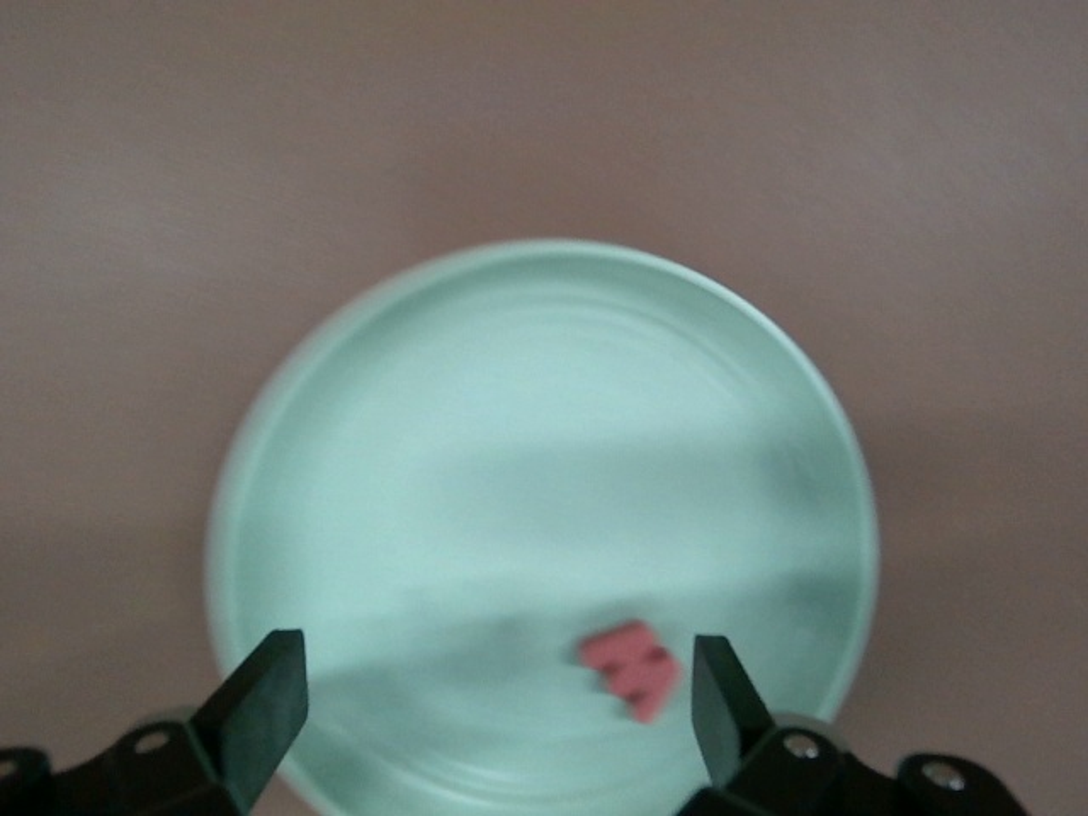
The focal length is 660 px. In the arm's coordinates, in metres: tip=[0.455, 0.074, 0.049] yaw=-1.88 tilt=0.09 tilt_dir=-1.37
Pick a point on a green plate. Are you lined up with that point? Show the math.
Green plate: pixel (546, 442)
Spot straight below the gripper: (500, 582)
Gap right in the picture ≈ 0.016 m
Gap up in the picture ≈ 0.046 m
Picture right, in the arm's axes = (cos(yaw), sin(yaw)) = (cos(-1.88), sin(-1.88)) = (-0.304, -0.953)
Picture up, in the arm's axes = (-sin(yaw), cos(yaw)) = (0.953, -0.304)
Move = gap right × picture right + gap up × picture up = 0.016 × (-0.304, -0.953) + 0.046 × (0.953, -0.304) = (0.039, -0.029) m
Goal = tip + move = (0.455, 0.074) + (0.039, -0.029) = (0.494, 0.045) m
Length of the move = √(0.039² + (-0.029)²) = 0.049 m
Lined up (within 0.02 m)? 0.049 ≥ 0.02, so no
